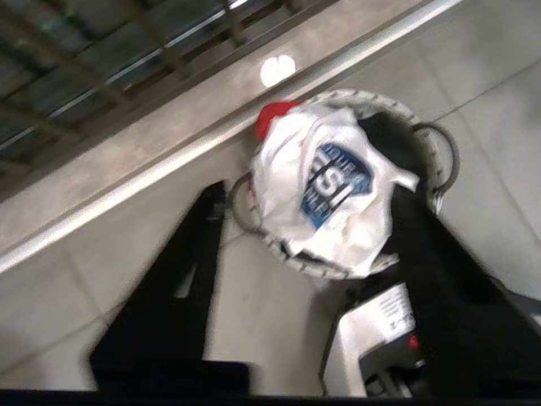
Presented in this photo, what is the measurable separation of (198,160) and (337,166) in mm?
509

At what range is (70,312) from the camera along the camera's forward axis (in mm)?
1086

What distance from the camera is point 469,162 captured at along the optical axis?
0.999m

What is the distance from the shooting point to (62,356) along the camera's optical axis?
108.9 centimetres

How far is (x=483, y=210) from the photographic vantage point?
999 mm

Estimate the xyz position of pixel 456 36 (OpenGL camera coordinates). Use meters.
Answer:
(0.513, 0.457, -0.996)

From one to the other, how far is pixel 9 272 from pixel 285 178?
95.3 centimetres

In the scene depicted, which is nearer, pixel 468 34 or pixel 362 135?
pixel 362 135

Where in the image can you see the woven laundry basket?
[304, 267]

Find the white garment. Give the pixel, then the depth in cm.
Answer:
[332,192], 62.7 cm

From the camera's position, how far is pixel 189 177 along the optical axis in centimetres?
105.3

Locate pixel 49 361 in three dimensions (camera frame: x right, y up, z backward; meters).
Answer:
(-0.660, -0.473, -1.092)

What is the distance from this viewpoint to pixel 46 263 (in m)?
1.091

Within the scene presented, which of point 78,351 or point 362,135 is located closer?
point 362,135

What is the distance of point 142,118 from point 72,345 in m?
0.721

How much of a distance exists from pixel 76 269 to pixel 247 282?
1.663ft

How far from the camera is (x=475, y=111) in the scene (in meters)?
0.996

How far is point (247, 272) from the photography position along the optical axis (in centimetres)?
106.6
